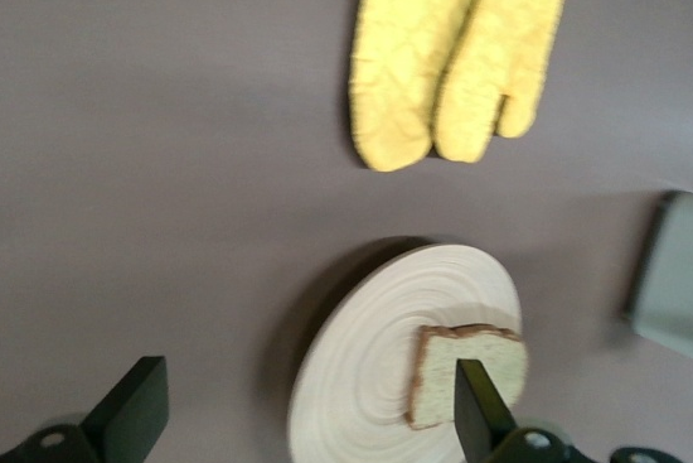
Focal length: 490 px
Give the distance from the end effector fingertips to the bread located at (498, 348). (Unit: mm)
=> 441
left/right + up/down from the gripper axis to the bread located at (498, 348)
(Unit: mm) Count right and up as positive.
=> [186, -136]
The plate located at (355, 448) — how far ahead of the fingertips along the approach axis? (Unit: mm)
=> 318
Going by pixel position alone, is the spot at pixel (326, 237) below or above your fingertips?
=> above
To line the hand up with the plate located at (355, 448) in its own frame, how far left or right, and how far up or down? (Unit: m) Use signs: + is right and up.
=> [0.024, -0.219]
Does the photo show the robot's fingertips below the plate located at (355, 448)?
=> no
